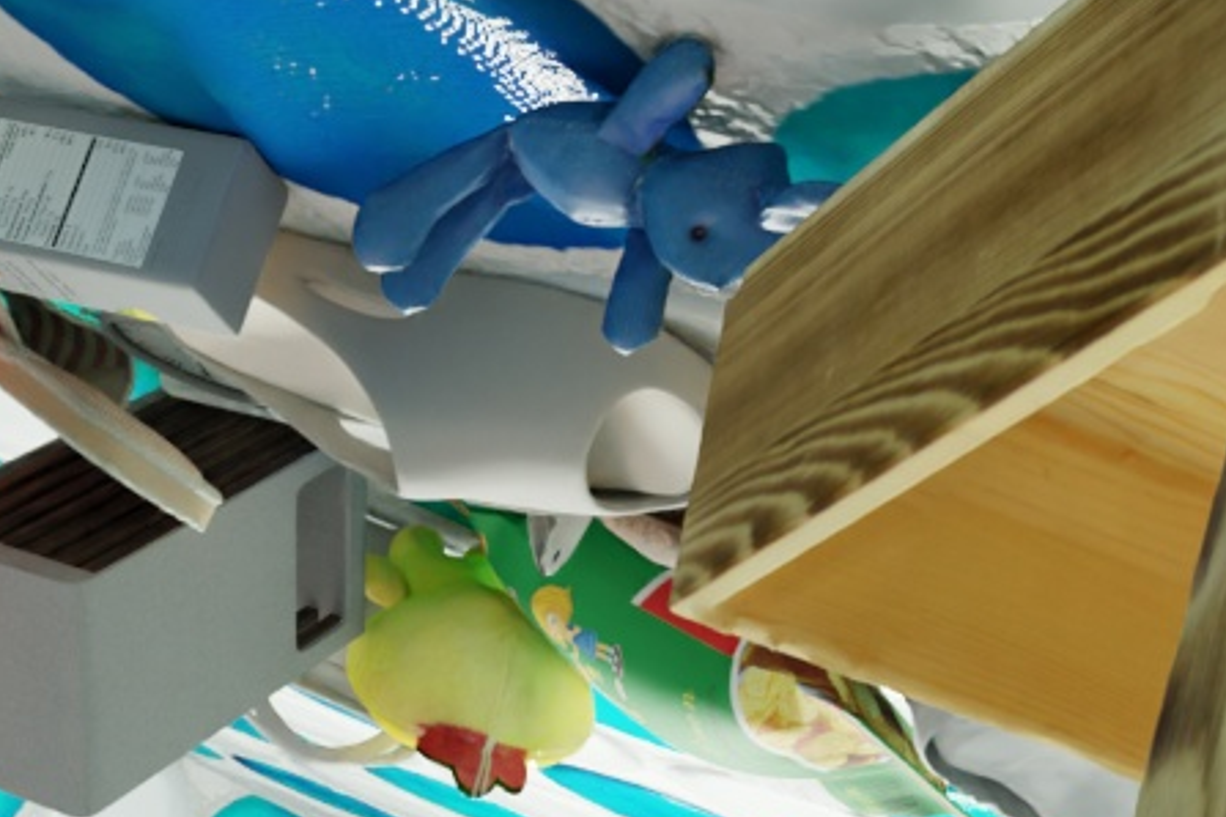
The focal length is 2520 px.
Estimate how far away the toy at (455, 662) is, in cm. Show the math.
Endpoints: (388, 540), (567, 759)
Physical span ≈ 14.9 cm
Span in pixels = √((567 - 388)² + (759 - 540)²) = 283 px
Depth = focal length · physical span / span in pixels = 2520 · 14.9 / 283 = 132.7 cm
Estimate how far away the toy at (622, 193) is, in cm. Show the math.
Endpoints: (351, 245), (833, 186)
Physical span ≈ 14.1 cm
Span in pixels = √((833 - 351)² + (245 - 186)²) = 486 px
Depth = focal length · physical span / span in pixels = 2520 · 14.1 / 486 = 73.1 cm
